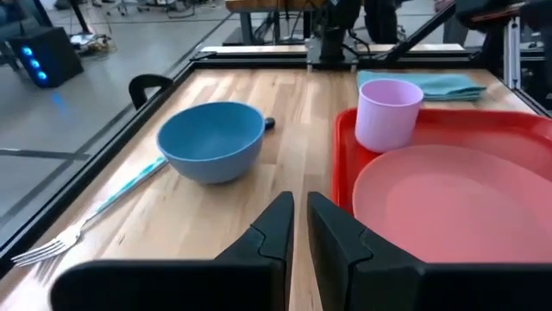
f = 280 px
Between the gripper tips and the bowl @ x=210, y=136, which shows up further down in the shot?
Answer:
In the shot, the gripper tips appear further down.
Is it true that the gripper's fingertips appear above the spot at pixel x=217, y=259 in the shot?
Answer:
Yes.
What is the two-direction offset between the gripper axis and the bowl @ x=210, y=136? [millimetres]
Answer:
Move the gripper 123 millimetres to the left and 69 millimetres down.
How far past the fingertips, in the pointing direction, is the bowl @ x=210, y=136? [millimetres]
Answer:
Around 347 millimetres forward.
